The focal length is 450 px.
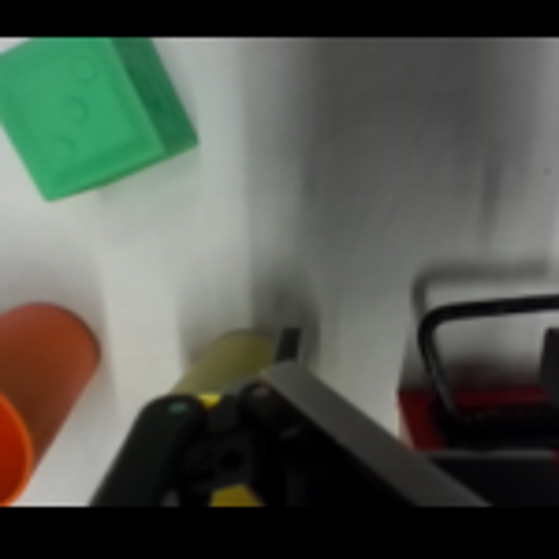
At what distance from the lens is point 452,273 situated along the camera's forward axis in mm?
237

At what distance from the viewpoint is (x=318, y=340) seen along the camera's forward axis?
0.257 m

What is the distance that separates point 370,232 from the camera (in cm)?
23.5

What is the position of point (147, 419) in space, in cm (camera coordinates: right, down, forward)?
(-2.8, 3.0, 10.1)

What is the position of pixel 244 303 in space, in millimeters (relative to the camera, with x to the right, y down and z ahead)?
(-19, 13, 255)

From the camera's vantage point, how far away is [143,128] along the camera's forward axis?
0.617 ft

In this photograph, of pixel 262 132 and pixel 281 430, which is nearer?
pixel 281 430

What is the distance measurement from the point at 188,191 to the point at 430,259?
132 millimetres

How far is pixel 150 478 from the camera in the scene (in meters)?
0.084

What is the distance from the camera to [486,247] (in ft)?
0.756

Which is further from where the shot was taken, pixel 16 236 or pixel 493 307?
pixel 16 236

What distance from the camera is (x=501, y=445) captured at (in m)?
0.206

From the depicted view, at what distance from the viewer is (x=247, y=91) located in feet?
0.727

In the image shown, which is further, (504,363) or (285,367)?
(504,363)

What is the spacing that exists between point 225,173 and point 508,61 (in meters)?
0.148

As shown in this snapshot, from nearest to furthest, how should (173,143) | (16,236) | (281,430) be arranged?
(281,430) → (173,143) → (16,236)

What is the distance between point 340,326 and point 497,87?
0.480 ft

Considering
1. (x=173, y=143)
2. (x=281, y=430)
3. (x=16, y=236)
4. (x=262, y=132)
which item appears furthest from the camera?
(x=16, y=236)

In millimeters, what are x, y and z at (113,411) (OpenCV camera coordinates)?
(-98, 79, 284)

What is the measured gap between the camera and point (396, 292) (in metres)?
0.243

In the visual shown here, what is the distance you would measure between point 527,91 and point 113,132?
189mm

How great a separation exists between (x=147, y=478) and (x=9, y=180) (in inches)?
8.54

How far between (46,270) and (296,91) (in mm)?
164
